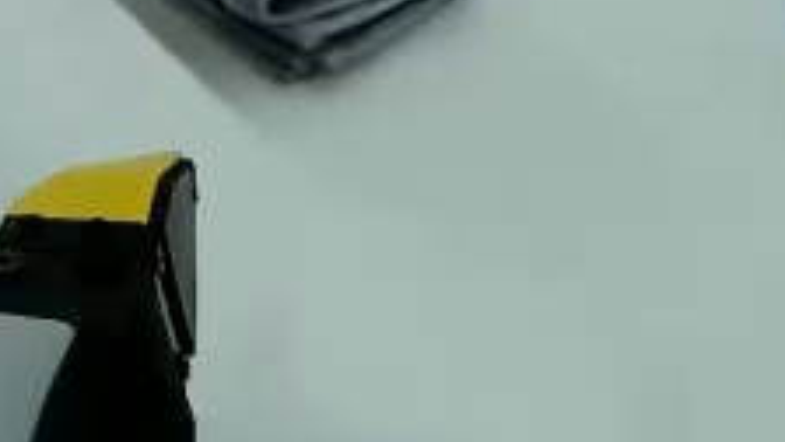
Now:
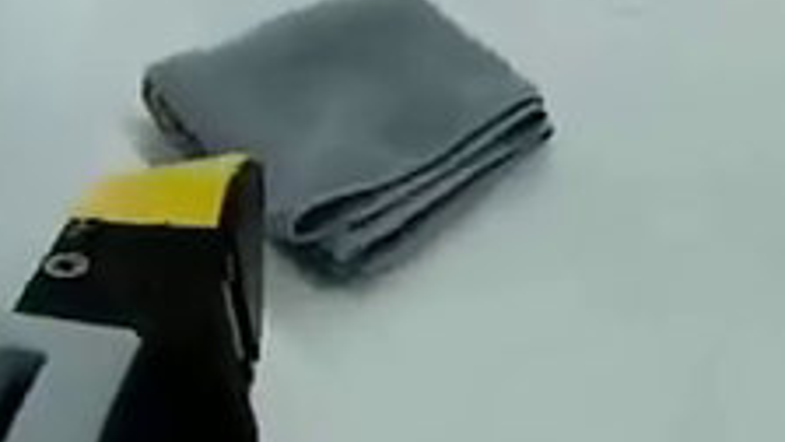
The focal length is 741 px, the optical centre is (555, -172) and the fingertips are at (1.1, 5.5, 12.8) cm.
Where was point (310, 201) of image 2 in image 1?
out of view
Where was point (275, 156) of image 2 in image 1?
out of view
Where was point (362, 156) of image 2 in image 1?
out of view
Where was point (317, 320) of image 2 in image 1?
[275, 111]
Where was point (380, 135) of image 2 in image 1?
out of view
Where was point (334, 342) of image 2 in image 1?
[292, 128]
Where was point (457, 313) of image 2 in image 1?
[411, 109]
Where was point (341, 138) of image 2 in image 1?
out of view
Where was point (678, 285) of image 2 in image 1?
[610, 104]
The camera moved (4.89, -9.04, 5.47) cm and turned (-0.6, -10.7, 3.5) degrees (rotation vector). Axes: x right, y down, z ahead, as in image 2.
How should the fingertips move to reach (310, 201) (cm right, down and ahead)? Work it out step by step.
Match in image 1: out of view, so can't triangulate
Depth by eye ~ 29.7 cm
Right of the camera ~ -11.3 cm
Down from the camera ~ 17.1 cm
Offset = (right, down, depth) - fingertips = (-11.3, 17.1, 29.7) - (1.1, 5.5, 12.8) = (-12.4, 11.6, 16.9) cm
Would the fingertips close on that exact spot? no
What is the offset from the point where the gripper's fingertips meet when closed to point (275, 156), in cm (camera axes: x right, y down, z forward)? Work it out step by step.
Match in image 1: out of view, so can't triangulate
Depth by eye ~ 31.9 cm
Right of the camera ~ -13.7 cm
Down from the camera ~ 16.0 cm
Offset = (right, down, depth) - fingertips = (-13.7, 16.0, 31.9) - (1.1, 5.5, 12.8) = (-14.8, 10.5, 19.1) cm
Would the fingertips close on that exact spot? no
